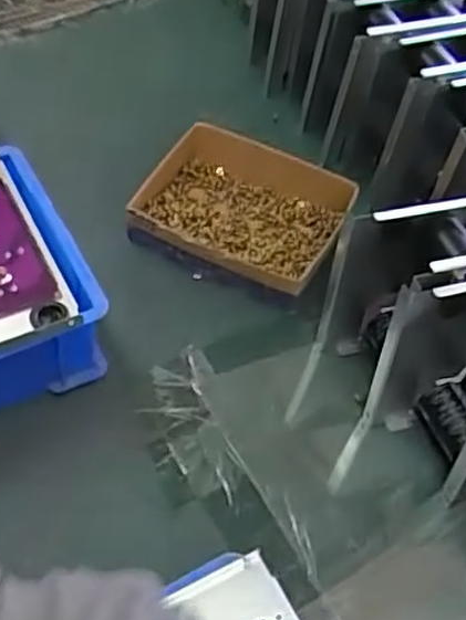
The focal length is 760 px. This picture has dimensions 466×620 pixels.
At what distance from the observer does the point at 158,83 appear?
898 millimetres

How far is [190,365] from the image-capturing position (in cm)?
61.1

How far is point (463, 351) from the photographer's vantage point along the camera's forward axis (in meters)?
0.554

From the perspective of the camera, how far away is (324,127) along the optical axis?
76.6 centimetres

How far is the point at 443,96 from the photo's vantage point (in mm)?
625

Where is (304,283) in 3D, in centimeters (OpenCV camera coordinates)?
(5.8, -2.2, 62.7)

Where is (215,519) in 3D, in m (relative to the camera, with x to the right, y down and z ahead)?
(-0.013, 0.146, 0.537)

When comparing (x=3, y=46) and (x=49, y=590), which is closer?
(x=49, y=590)

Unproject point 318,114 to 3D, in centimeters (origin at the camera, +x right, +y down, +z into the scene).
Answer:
(8.5, -19.7, 76.7)

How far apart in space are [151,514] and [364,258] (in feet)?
0.781

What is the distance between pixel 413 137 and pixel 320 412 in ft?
0.888

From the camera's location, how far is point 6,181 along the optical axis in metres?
0.598

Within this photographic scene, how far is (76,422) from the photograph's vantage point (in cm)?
57.1

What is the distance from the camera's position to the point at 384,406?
599 millimetres

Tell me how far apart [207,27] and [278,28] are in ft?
0.432

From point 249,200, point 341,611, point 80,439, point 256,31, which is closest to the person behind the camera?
point 341,611

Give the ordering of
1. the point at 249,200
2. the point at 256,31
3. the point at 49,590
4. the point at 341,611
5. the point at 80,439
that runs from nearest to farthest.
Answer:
the point at 49,590 → the point at 341,611 → the point at 80,439 → the point at 249,200 → the point at 256,31

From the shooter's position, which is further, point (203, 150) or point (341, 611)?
point (203, 150)

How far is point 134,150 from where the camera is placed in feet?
3.126

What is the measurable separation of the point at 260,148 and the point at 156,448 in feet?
1.007

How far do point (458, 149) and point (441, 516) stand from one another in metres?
0.277

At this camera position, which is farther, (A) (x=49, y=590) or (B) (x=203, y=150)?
(B) (x=203, y=150)

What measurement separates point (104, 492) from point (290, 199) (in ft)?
1.060
